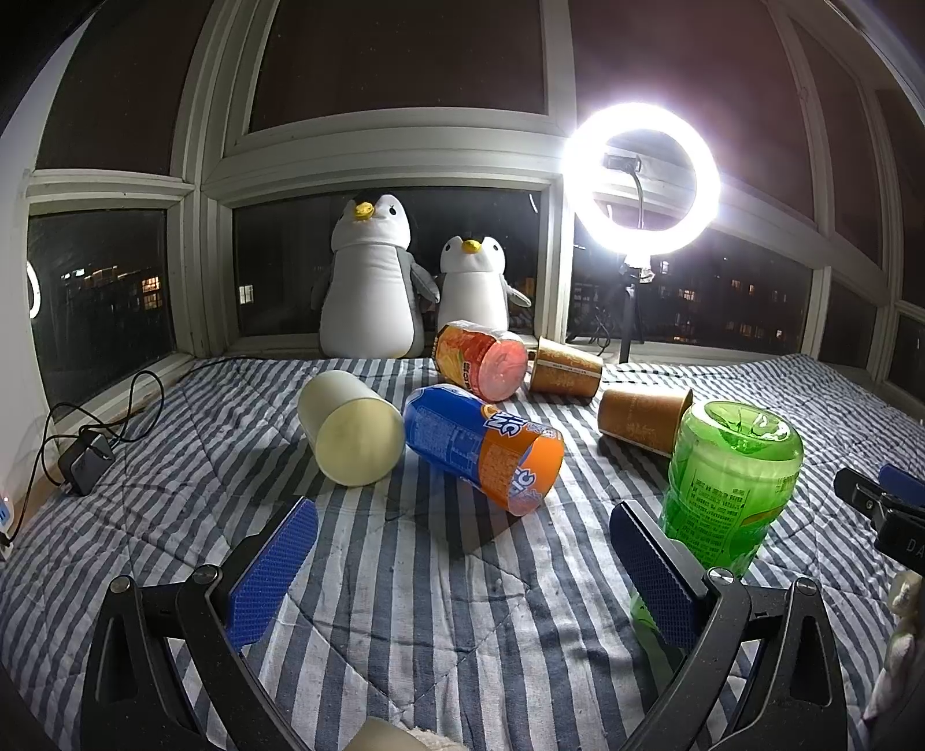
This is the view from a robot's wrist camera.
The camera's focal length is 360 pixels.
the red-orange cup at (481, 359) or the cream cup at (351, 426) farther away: the red-orange cup
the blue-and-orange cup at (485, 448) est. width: 0.06 m
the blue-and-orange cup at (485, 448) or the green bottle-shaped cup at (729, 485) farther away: the blue-and-orange cup
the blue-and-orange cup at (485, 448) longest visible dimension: 0.13 m
